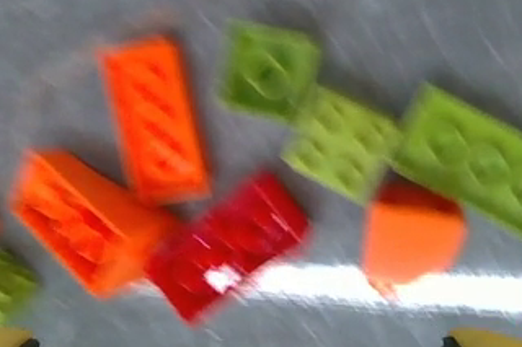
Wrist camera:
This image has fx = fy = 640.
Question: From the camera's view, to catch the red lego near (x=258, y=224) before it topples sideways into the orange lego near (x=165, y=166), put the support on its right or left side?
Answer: Left.

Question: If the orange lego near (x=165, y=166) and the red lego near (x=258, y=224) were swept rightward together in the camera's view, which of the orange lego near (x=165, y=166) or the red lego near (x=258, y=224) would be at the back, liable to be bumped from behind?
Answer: The orange lego.

